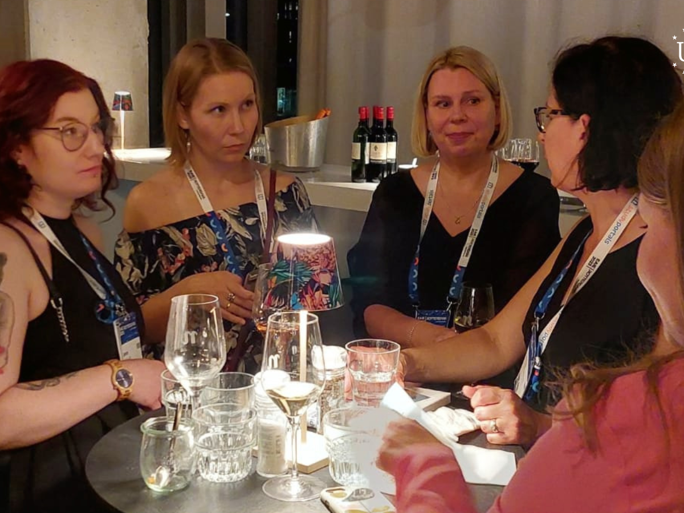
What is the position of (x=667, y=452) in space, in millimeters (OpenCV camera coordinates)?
(320, 192, 797)

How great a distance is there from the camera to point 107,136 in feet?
6.21

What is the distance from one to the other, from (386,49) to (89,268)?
2455 millimetres

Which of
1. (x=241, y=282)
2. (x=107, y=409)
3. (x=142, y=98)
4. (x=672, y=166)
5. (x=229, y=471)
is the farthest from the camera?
(x=142, y=98)

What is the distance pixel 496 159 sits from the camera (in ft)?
8.41

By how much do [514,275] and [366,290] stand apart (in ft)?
1.61

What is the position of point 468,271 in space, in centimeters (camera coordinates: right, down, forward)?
(39, 4, 245)

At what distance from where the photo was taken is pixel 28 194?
5.67ft

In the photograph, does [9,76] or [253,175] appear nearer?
[9,76]

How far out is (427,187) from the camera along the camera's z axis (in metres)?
2.59

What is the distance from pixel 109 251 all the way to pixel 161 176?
2.02 m

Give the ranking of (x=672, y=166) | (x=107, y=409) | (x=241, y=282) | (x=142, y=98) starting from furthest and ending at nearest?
1. (x=142, y=98)
2. (x=241, y=282)
3. (x=107, y=409)
4. (x=672, y=166)

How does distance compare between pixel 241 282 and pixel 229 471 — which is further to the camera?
pixel 241 282

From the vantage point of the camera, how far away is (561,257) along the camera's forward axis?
1.92 m

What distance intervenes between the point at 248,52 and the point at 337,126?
2.30ft

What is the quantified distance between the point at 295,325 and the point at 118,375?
1.40 feet

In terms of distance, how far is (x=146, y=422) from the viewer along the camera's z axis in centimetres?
141

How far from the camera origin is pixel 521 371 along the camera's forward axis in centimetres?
189

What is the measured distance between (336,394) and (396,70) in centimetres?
258

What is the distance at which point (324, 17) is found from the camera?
13.3 feet

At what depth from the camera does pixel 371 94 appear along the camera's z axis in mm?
3950

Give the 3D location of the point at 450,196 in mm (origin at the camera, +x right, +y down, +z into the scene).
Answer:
(342, -189, 2555)
